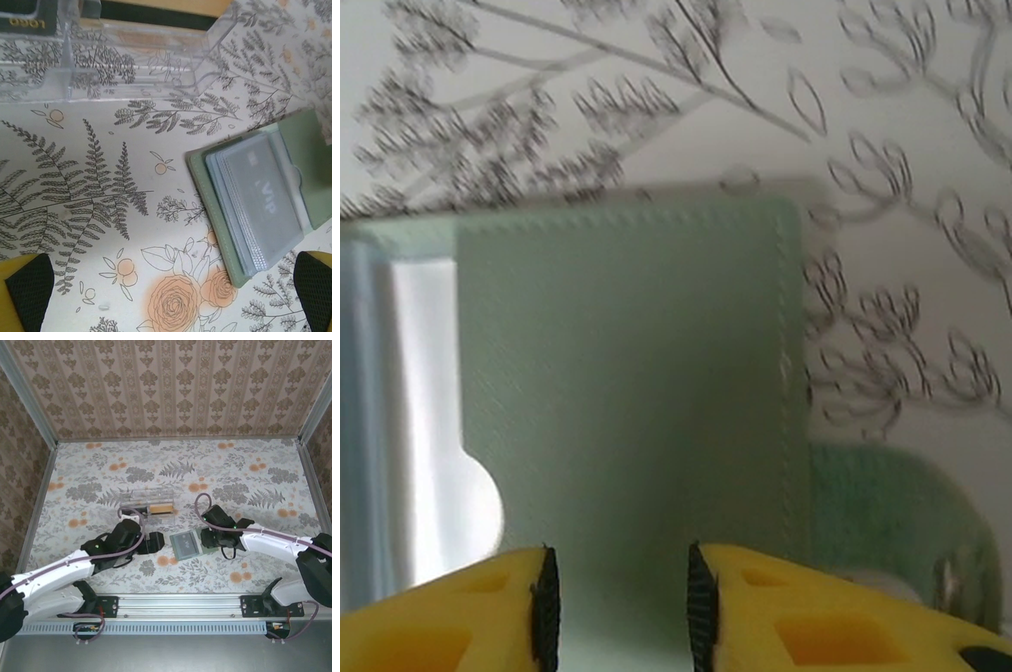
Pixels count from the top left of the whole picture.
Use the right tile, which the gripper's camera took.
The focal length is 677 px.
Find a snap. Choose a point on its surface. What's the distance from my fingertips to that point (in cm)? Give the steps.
Where the fingertips would meet: pixel (624, 575), depth ≈ 9.3 cm
Snap: pixel (905, 527), depth ≈ 11.3 cm
Ahead = object depth − fingertip depth = 11.3 − 9.3 = 2.0 cm
Right of the fingertips ≈ 4.8 cm
Down from the fingertips ≈ 0.0 cm
Straight-line distance = √(ahead² + right² + down²) = √(2.0² + 4.8² + 0.0²) = 5.2 cm
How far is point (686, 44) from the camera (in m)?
0.117
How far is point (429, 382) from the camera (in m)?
0.126
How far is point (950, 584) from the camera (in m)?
0.112
